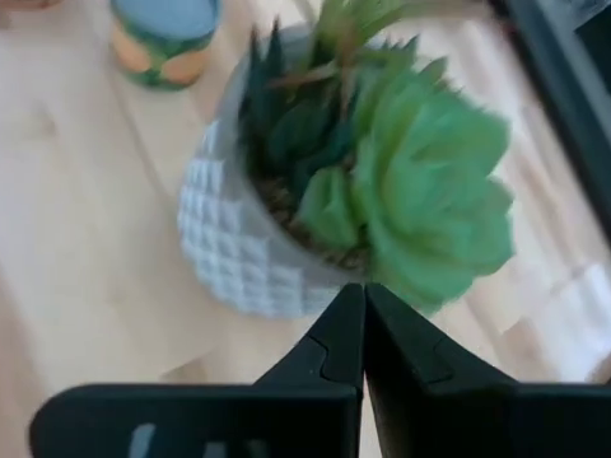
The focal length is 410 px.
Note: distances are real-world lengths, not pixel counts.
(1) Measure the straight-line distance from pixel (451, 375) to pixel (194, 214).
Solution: 17.3 cm
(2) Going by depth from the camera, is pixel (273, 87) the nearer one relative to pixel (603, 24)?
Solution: yes
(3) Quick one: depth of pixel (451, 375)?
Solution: 6.0 cm
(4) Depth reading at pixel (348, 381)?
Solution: 6.0 cm
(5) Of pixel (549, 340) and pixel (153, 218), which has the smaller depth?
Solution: pixel (153, 218)
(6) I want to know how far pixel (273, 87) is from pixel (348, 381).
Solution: 10.9 cm
